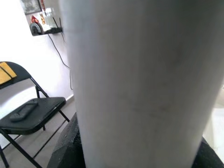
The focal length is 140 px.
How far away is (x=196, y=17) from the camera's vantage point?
4.1 centimetres

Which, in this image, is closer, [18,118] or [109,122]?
[109,122]

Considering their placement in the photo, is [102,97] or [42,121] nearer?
[102,97]

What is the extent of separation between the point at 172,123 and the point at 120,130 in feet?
0.07

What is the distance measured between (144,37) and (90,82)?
2.5cm

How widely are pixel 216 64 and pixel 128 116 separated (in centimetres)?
3.5

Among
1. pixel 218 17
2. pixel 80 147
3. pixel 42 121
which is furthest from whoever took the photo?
pixel 42 121

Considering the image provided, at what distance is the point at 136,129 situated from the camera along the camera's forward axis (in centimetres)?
5.5

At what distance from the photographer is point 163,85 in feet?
0.16

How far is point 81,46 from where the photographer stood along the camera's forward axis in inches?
1.96

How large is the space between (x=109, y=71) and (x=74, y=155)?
4.0 cm

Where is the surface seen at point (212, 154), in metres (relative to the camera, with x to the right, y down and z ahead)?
(0.044, 0.031, 0.062)

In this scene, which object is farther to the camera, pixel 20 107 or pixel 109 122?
pixel 20 107

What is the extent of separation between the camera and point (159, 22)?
4.2 cm

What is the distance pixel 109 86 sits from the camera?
0.05 metres

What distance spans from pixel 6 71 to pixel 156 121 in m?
1.19

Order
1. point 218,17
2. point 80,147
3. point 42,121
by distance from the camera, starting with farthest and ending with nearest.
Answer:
point 42,121 > point 80,147 > point 218,17

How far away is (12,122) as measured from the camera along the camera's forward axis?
842mm

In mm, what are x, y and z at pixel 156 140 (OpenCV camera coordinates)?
(18, 23, 56)

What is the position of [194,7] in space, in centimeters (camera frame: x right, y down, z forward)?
(2.4, -2.1, 4.0)

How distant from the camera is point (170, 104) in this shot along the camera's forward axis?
5.0cm

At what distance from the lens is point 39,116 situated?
0.83 metres
